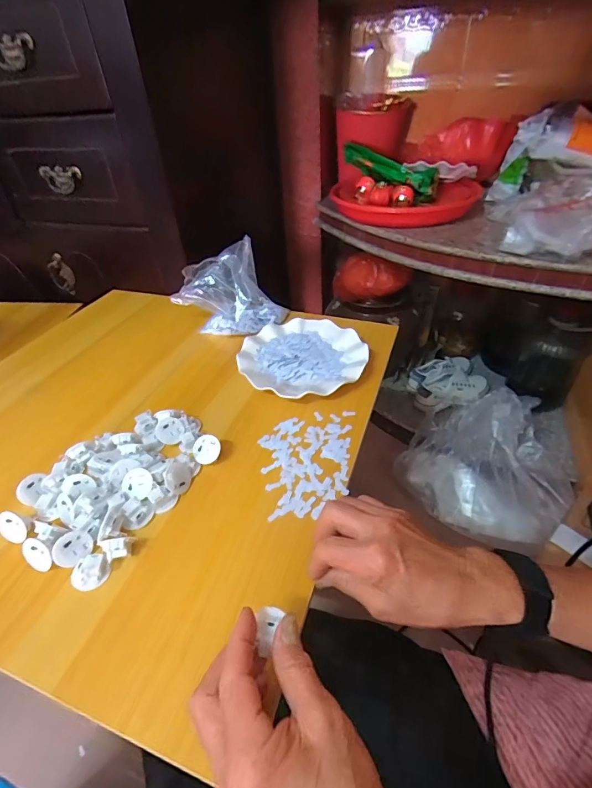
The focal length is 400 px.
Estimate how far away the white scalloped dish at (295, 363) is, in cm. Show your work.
Edges: (236, 358), (369, 358)
True span ≈ 19.7 cm
Span in pixels = 369 − 236 = 133 px
Depth = focal length × true span ÷ span in pixels = 400 × 19.7 ÷ 133 = 59.2 cm
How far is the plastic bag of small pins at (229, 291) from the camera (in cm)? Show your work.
Edges: (170, 299), (253, 255)
True span ≈ 15.6 cm
Span in pixels = √((253 − 170)² + (299 − 255)²) = 94 px
Depth = focal length × true span ÷ span in pixels = 400 × 15.6 ÷ 94 = 66.4 cm
